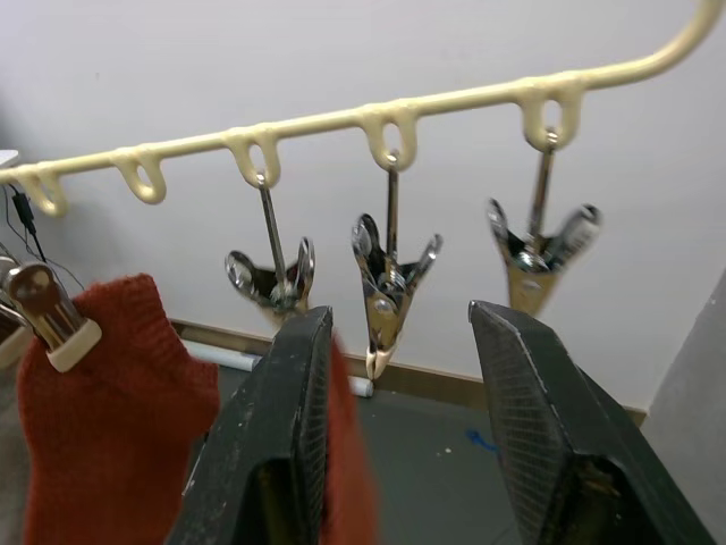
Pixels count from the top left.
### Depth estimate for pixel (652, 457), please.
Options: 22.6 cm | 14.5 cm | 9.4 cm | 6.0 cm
6.0 cm

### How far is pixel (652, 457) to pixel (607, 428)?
0.6 cm.

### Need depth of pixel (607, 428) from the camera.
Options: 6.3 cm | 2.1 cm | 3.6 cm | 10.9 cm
6.3 cm

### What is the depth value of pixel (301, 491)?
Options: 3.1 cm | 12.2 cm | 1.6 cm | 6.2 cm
6.2 cm

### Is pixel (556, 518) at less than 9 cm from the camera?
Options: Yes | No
Yes

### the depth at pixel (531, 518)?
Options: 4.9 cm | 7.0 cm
7.0 cm

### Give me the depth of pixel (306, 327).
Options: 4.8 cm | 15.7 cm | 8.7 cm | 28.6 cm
8.7 cm

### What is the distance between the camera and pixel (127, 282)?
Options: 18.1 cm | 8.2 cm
18.1 cm

